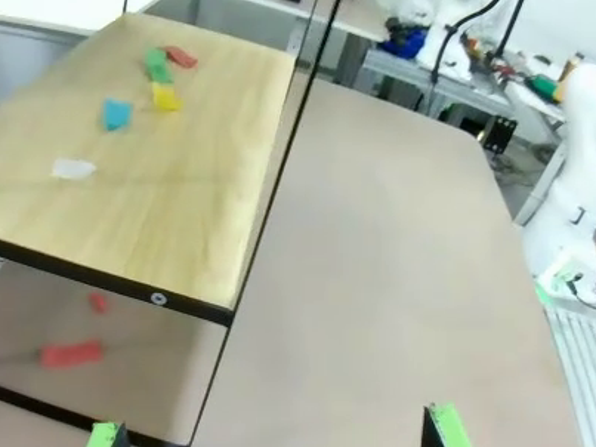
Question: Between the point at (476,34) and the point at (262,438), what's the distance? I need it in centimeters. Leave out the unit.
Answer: 275.0

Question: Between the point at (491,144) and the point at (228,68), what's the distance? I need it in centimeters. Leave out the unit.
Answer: 178.6

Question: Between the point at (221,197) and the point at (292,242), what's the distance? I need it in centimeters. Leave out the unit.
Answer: 26.0

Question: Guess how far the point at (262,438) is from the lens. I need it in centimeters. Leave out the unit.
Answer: 38.2

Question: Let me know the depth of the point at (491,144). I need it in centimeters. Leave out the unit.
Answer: 205.1

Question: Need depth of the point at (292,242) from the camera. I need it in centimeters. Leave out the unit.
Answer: 58.0

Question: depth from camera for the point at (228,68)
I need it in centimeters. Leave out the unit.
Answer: 48.6

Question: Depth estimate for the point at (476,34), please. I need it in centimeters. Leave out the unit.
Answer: 266.3

